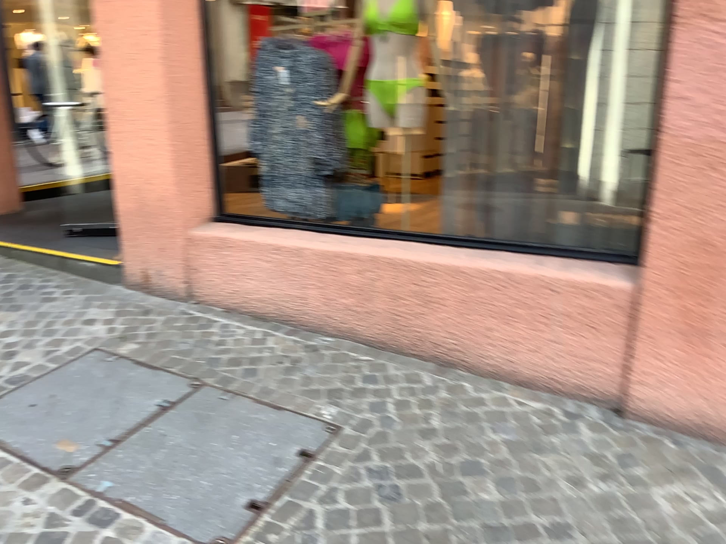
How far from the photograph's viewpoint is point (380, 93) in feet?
10.5

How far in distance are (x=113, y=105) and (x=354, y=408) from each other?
87.9 inches

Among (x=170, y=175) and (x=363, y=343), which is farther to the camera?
(x=170, y=175)

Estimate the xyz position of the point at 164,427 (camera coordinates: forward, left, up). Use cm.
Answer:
(236, 75, -61)

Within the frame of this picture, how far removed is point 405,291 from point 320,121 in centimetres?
131

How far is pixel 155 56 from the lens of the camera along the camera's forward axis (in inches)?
126

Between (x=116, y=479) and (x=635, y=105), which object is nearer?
(x=116, y=479)

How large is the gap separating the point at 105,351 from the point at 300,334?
0.96m

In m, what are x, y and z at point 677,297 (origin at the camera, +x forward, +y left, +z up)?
(2.23, -1.19, -0.09)

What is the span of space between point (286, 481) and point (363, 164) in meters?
2.41

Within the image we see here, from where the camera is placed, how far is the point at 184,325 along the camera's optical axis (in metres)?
3.23

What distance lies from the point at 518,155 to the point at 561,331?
2.85 ft

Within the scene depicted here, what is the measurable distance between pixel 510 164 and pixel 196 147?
172 centimetres

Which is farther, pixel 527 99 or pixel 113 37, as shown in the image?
pixel 113 37

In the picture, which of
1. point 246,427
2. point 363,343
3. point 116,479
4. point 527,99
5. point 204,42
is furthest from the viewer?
point 204,42

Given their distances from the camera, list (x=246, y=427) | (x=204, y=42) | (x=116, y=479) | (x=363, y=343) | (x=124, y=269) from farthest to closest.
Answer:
(x=124, y=269), (x=204, y=42), (x=363, y=343), (x=246, y=427), (x=116, y=479)

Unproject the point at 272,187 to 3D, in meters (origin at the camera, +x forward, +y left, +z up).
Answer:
(3.71, 0.52, 0.53)

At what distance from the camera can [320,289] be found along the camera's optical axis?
3.09m

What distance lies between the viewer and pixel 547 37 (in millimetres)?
2695

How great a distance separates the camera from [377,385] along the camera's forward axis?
2.66m

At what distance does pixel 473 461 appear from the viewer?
2164 millimetres

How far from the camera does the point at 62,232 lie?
454 cm

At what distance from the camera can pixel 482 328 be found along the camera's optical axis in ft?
8.89
